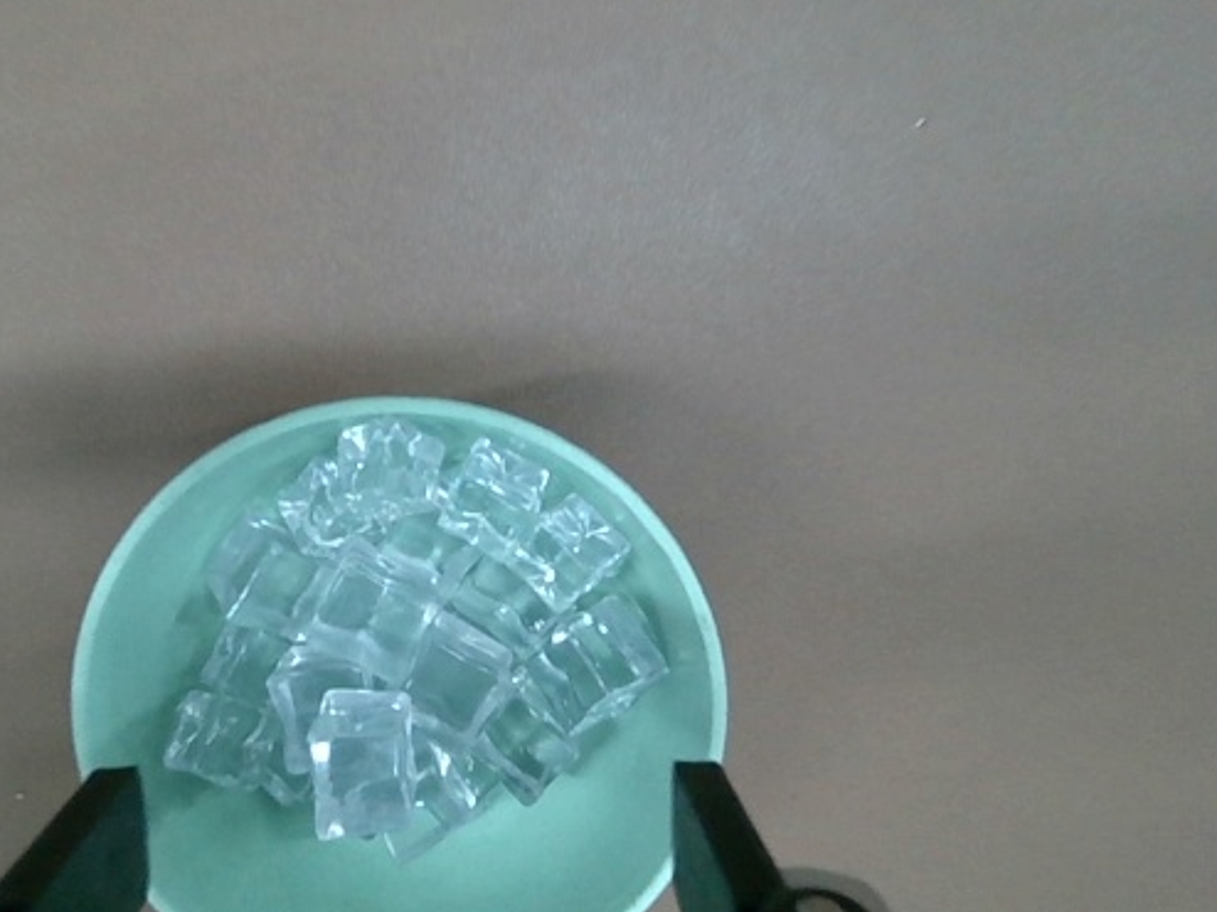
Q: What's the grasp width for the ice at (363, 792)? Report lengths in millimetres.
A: 22 millimetres
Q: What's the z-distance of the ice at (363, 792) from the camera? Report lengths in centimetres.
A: 22 centimetres
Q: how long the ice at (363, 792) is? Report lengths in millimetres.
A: 34 millimetres
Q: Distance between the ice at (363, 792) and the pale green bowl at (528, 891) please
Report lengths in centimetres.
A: 4 centimetres
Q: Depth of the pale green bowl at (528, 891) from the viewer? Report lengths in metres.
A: 0.22 metres
